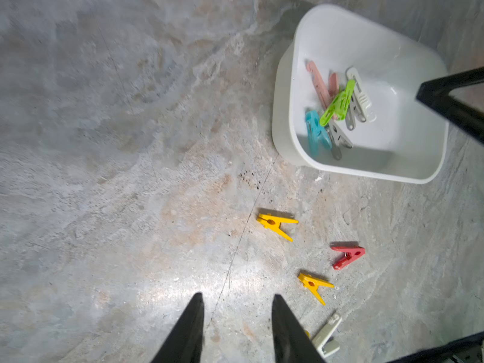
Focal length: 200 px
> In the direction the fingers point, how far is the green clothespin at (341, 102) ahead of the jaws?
0.231 m
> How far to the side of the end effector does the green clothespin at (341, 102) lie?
right: 0.141 m
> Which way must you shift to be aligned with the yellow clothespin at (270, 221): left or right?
right
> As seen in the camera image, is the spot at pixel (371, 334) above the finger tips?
no
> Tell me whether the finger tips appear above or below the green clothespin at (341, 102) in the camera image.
below
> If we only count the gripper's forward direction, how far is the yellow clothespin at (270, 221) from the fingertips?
0.155 m
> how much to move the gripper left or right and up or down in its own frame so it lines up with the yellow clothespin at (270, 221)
right: 0.043 m / down: 0.071 m
